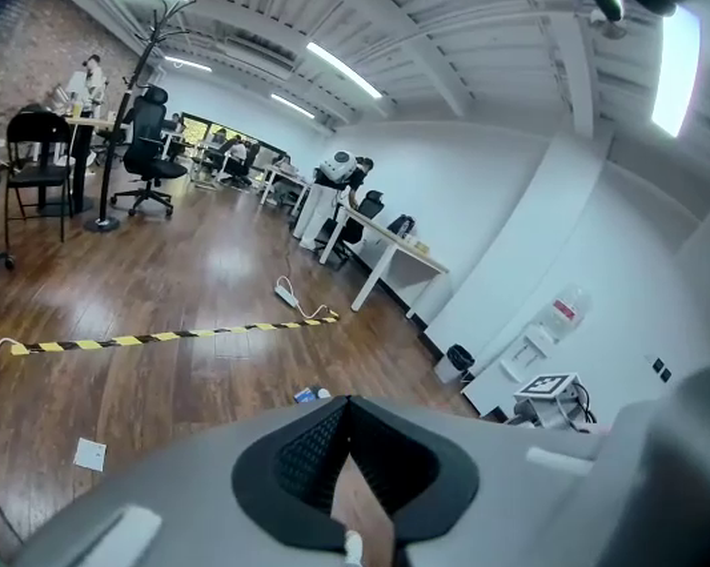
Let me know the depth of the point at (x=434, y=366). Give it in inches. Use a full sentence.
From the viewpoint of this photo, the point at (x=434, y=366) is 66.1 inches away.
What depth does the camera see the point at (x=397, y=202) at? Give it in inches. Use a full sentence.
The point at (x=397, y=202) has a depth from the camera of 116.2 inches.
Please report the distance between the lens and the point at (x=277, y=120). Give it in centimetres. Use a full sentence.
In camera coordinates, the point at (x=277, y=120) has a depth of 427.8 centimetres.
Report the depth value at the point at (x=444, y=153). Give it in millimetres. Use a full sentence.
The depth of the point at (x=444, y=153) is 2428 millimetres.
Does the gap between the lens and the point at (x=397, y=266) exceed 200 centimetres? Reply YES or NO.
YES.
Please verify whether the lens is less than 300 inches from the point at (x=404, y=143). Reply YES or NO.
YES.
